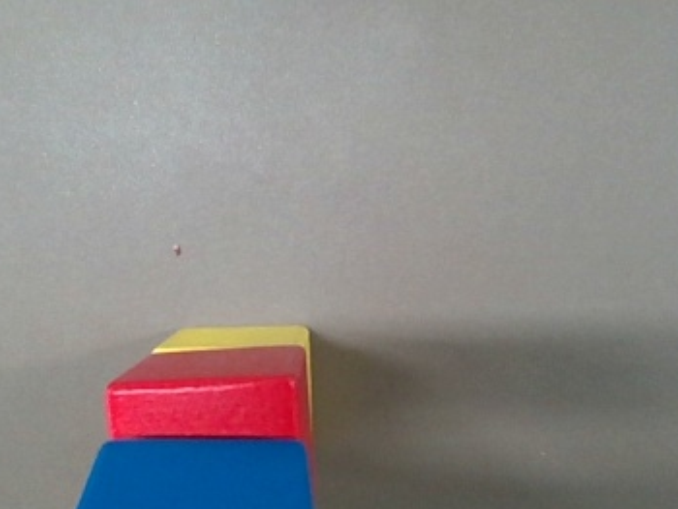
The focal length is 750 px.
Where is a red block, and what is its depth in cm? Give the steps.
Position in the image: (200, 393)
Endpoints: (107, 394), (307, 394)
Apparent size = 307 − 107 = 200 px
Physical size ≈ 4.9 cm
Depth = focal length × physical size / apparent size = 750 × 4.9 / 200 = 18.4 cm
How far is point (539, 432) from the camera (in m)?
0.278
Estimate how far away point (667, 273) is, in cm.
26.6
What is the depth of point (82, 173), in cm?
28.4
